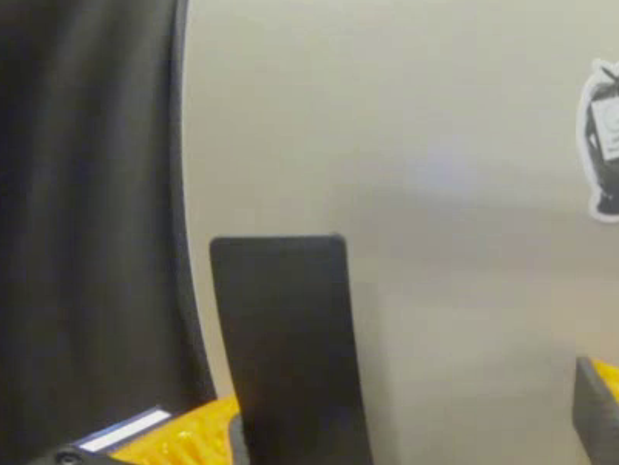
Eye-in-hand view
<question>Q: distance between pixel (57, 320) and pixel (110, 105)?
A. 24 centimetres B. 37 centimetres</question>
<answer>B</answer>
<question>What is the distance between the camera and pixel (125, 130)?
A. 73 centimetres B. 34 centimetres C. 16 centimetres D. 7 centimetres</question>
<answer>A</answer>
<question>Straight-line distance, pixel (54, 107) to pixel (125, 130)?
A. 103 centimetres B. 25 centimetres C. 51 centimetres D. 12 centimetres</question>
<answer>D</answer>
